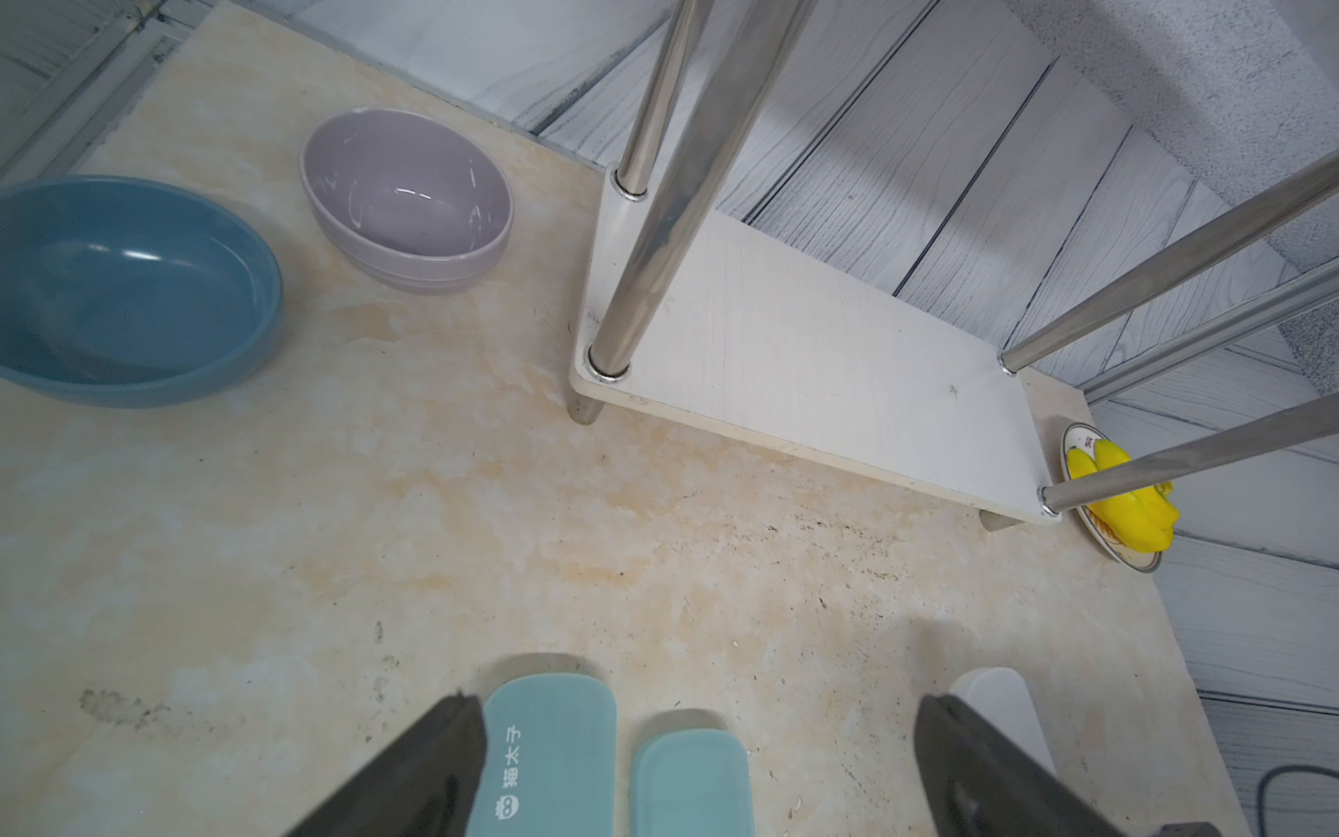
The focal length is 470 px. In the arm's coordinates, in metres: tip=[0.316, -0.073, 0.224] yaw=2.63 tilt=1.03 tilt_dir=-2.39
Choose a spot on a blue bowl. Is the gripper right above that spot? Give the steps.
Blue bowl: pixel (141, 286)
Spot straight below the gripper: (521, 709)
Error right in the picture ≈ -0.225 m
Error up in the picture ≈ 0.188 m
Picture right, in the arm's axes = (cos(yaw), sin(yaw)) = (cos(2.63), sin(2.63)) = (-0.872, 0.490)
Picture up, in the arm's axes = (-sin(yaw), cos(yaw)) = (-0.490, -0.872)
Move = error right * picture right + error up * picture up = -0.225 * (-0.872, 0.490) + 0.188 * (-0.490, -0.872) = (0.104, -0.274) m
Goal = tip + move = (0.316, -0.073) + (0.104, -0.274) = (0.420, -0.347) m
Distance to move = sqrt(0.104^2 + (-0.274)^2) = 0.293 m
Lined up (within 0.02 m)? 0.293 >= 0.02, so no
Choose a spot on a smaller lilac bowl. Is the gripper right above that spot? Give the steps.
Smaller lilac bowl: pixel (406, 190)
Spot straight below the gripper: (521, 709)
Error right in the picture ≈ -0.126 m
Error up in the picture ≈ 0.294 m
Picture right, in the arm's axes = (cos(yaw), sin(yaw)) = (cos(2.63), sin(2.63)) = (-0.872, 0.490)
Picture up, in the arm's axes = (-sin(yaw), cos(yaw)) = (-0.490, -0.872)
Move = error right * picture right + error up * picture up = -0.126 * (-0.872, 0.490) + 0.294 * (-0.490, -0.872) = (-0.034, -0.318) m
Goal = tip + move = (0.316, -0.073) + (-0.034, -0.318) = (0.282, -0.391) m
Distance to move = sqrt((-0.034)^2 + (-0.318)^2) = 0.320 m
Lined up (within 0.02 m)? 0.320 >= 0.02, so no
